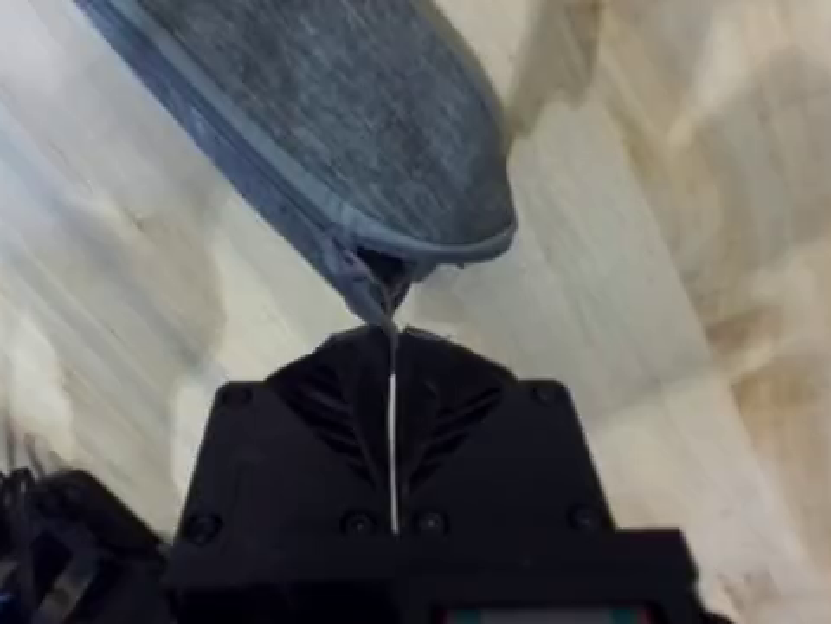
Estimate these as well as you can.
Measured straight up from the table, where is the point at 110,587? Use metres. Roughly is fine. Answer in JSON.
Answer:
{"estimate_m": 0.03}
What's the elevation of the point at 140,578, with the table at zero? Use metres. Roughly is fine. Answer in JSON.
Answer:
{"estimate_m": 0.02}
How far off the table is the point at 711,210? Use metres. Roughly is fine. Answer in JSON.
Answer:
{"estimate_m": 0.00}
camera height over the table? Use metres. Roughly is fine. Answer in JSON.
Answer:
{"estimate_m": 0.25}
